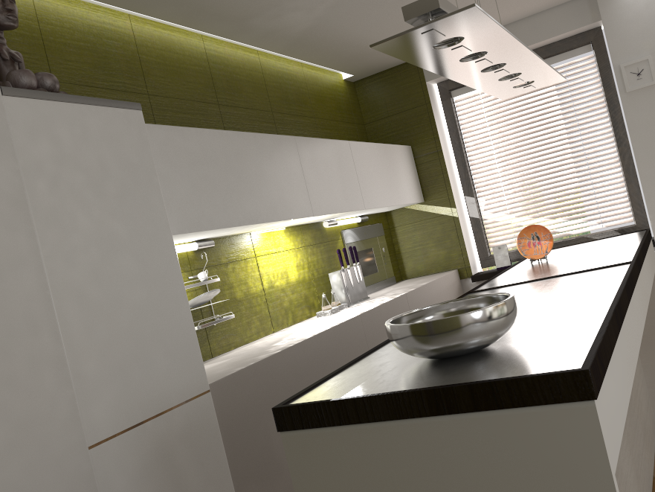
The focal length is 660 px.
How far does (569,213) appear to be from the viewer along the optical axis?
4650 millimetres

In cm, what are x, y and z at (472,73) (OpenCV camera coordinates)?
(58, -68, 260)

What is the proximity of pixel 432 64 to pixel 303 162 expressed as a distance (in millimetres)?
1279

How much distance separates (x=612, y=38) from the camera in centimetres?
414

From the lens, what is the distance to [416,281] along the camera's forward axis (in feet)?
15.2

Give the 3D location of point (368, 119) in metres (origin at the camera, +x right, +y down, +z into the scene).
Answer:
(0.32, -0.98, 5.10)

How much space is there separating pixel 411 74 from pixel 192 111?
2142 mm

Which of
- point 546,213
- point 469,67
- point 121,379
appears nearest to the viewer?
point 121,379

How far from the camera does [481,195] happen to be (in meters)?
4.95

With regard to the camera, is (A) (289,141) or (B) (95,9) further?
(A) (289,141)

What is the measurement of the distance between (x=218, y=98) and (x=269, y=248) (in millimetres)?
841

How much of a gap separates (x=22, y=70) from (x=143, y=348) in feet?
3.19

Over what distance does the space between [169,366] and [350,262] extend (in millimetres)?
2357

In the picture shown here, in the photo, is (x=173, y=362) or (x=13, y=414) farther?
(x=173, y=362)

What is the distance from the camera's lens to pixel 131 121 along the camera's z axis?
7.37ft

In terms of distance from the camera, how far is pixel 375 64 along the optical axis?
4.75 meters

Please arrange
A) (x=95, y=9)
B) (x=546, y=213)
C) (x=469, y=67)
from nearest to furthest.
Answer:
(x=469, y=67)
(x=95, y=9)
(x=546, y=213)

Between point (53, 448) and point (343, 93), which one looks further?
point (343, 93)

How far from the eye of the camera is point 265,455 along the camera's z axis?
8.13 feet

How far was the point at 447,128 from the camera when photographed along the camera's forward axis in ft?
16.6

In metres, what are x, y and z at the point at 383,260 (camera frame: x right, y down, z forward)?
(0.41, 0.11, 4.85)

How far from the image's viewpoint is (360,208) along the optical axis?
155 inches

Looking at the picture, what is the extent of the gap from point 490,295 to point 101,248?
116cm
